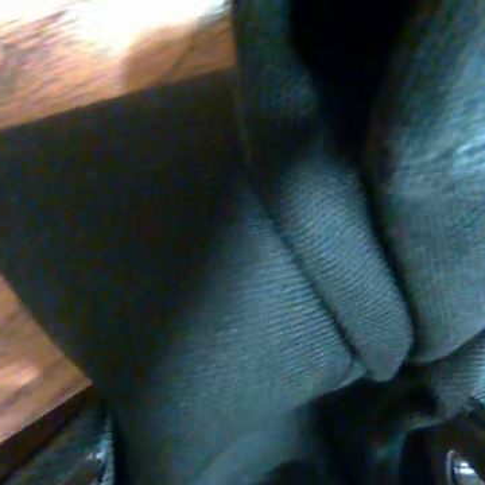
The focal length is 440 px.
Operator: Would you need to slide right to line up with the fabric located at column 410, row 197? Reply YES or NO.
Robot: YES
